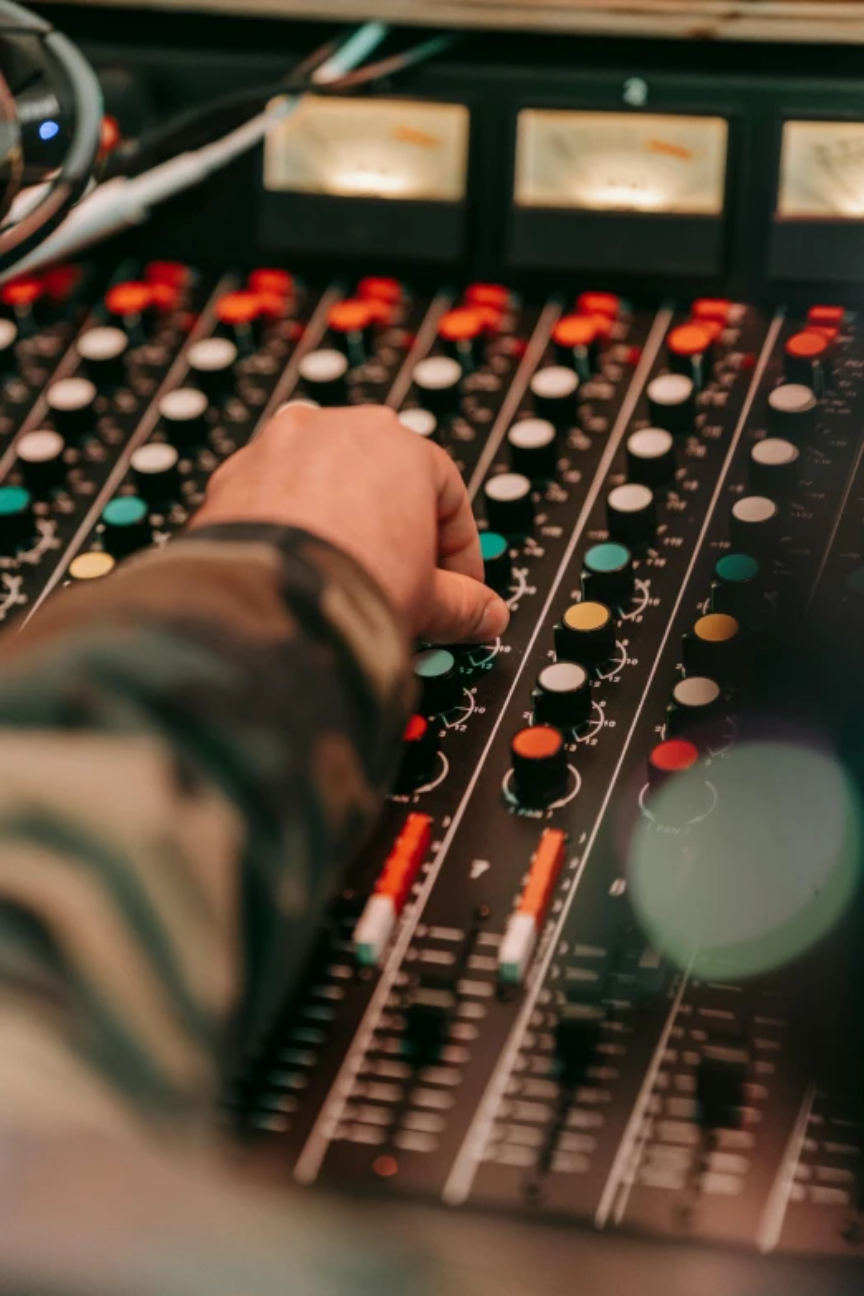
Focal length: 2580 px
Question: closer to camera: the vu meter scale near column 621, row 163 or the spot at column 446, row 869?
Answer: The spot at column 446, row 869.

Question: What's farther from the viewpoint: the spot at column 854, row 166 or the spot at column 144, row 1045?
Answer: The spot at column 854, row 166.

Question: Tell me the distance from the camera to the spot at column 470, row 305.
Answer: ~85.0 centimeters.

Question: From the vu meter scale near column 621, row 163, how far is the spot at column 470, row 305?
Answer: ~6.7 centimeters.

